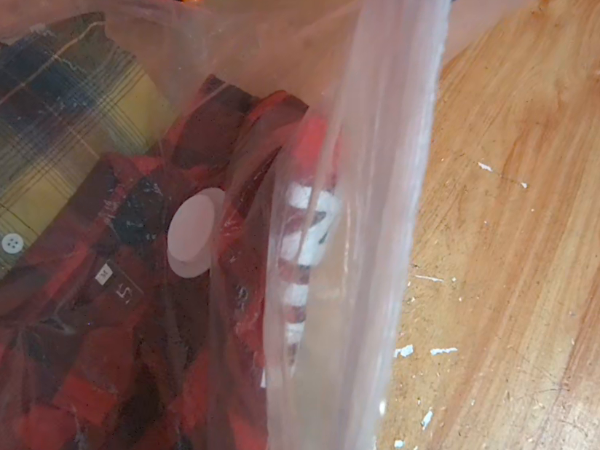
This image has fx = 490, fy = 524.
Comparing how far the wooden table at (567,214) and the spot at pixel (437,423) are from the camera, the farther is the wooden table at (567,214).
